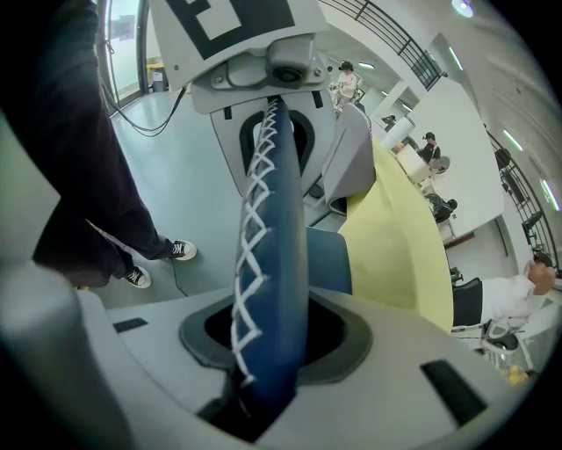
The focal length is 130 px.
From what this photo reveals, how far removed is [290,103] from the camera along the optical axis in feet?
0.281

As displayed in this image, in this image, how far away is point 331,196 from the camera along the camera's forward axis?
59.3cm

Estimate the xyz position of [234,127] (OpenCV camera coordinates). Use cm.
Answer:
(-3.8, -7.9, 9.9)

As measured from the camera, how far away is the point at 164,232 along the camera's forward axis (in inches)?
27.34

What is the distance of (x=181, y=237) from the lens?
2.375ft

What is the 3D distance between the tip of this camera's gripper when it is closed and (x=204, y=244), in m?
0.809

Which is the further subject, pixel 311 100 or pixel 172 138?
pixel 172 138

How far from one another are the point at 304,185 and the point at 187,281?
843mm

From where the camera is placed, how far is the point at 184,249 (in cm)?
67.0

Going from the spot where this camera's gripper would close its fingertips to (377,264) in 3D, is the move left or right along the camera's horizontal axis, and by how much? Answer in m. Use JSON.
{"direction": "right", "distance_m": 0.288}

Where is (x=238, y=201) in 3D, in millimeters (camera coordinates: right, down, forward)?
(-308, -129, 989)

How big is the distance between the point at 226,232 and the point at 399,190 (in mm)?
943

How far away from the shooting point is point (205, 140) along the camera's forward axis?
1185 millimetres

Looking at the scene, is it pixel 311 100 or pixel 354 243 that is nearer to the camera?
pixel 311 100

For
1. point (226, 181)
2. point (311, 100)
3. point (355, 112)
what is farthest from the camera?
point (226, 181)

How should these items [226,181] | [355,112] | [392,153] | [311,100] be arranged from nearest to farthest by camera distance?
[311,100]
[355,112]
[392,153]
[226,181]

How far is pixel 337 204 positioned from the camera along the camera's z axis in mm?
648

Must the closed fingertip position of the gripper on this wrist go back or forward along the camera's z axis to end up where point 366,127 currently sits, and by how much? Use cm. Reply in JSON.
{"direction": "forward", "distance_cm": 23.9}

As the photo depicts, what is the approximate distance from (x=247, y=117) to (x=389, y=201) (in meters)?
0.413

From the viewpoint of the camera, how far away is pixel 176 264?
2.130 ft

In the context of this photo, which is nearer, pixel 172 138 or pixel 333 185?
pixel 333 185

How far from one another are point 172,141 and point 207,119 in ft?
2.044

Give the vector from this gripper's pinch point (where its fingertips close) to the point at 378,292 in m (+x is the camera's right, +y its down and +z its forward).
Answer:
(0.281, 0.148, 0.176)

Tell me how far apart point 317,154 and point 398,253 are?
0.341m

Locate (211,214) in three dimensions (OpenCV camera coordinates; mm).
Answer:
(-467, -25, 862)

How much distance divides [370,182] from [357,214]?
0.133m

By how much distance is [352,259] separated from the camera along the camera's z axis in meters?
0.410
